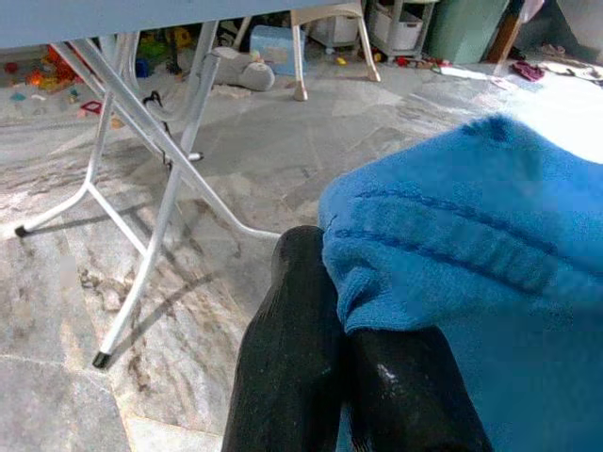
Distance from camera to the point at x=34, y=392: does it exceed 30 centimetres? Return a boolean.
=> true
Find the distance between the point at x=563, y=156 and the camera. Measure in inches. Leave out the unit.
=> 2.7
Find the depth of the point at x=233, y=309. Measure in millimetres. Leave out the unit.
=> 945
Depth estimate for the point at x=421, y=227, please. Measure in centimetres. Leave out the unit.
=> 6.2
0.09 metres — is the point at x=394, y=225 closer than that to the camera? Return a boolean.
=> true
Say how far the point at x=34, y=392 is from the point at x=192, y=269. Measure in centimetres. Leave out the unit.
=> 41.1
